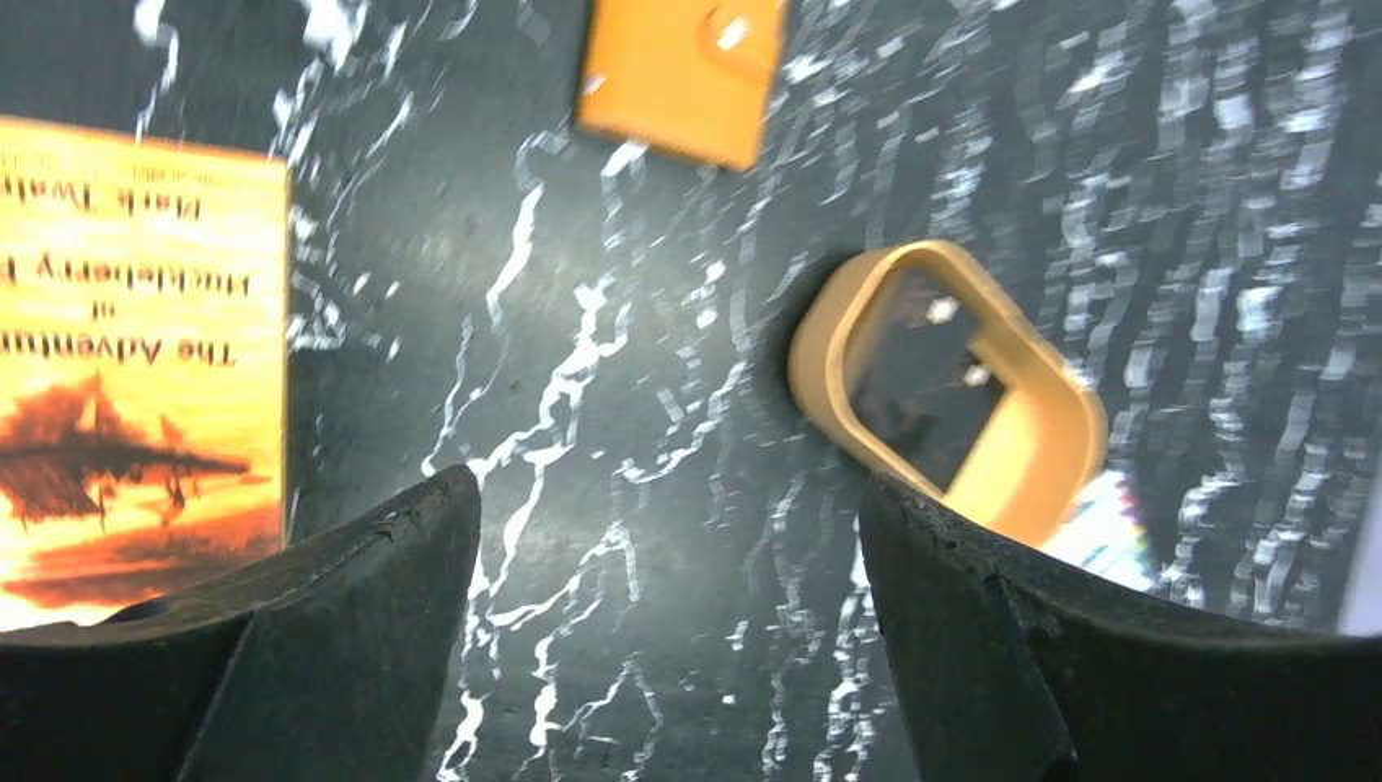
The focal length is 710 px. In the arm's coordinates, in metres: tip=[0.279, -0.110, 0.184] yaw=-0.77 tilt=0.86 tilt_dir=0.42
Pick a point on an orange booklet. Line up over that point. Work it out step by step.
Orange booklet: pixel (140, 224)
Spot straight below the gripper: (514, 404)
Error right in the picture ≈ -0.126 m
Error up in the picture ≈ 0.067 m
Picture right, in the arm's axes = (cos(yaw), sin(yaw)) = (cos(-0.77), sin(-0.77)) = (0.718, -0.696)
Picture up, in the arm's axes = (-sin(yaw), cos(yaw)) = (0.696, 0.718)
Move = error right * picture right + error up * picture up = -0.126 * (0.718, -0.696) + 0.067 * (0.696, 0.718) = (-0.044, 0.136) m
New position = tip + move = (0.279, -0.110) + (-0.044, 0.136) = (0.235, 0.026) m
Length of the move = sqrt((-0.044)^2 + 0.136^2) = 0.143 m
Lined up before moving (within 0.02 m)? 0.143 >= 0.02, so no
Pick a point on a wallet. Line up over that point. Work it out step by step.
Wallet: pixel (683, 56)
Spot straight below the gripper: (514, 404)
Error right in the picture ≈ 0.071 m
Error up in the picture ≈ 0.150 m
Picture right, in the arm's axes = (cos(yaw), sin(yaw)) = (cos(-0.77), sin(-0.77)) = (0.718, -0.696)
Picture up, in the arm's axes = (-sin(yaw), cos(yaw)) = (0.696, 0.718)
Move = error right * picture right + error up * picture up = 0.071 * (0.718, -0.696) + 0.150 * (0.696, 0.718) = (0.155, 0.058) m
New position = tip + move = (0.279, -0.110) + (0.155, 0.058) = (0.434, -0.052) m
Length of the move = sqrt(0.155^2 + 0.058^2) = 0.165 m
Lined up before moving (within 0.02 m)? 0.165 >= 0.02, so no
